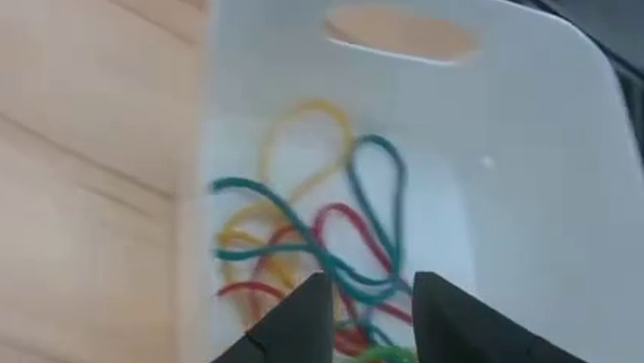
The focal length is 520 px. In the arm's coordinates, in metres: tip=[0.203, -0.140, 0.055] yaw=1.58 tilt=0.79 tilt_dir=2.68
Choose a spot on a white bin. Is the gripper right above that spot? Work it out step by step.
White bin: pixel (530, 154)
Going straight down, the gripper lands at: (261, 324)
Gap right in the picture ≈ 0.097 m
Gap up in the picture ≈ 0.067 m
Picture right, in the arm's axes = (cos(yaw), sin(yaw)) = (cos(1.58), sin(1.58)) = (-0.009, 1.000)
Picture up, in the arm's axes = (-sin(yaw), cos(yaw)) = (-1.000, -0.009)
Move = gap right × picture right + gap up × picture up = 0.097 × (-0.009, 1.000) + 0.067 × (-1.000, -0.009) = (-0.068, 0.096) m
New position = tip + move = (0.203, -0.140) + (-0.068, 0.096) = (0.135, -0.044) m
Distance to move = √((-0.068)² + 0.096²) = 0.118 m
Lined up (within 0.02 m)? 0.118 ≥ 0.02, so no
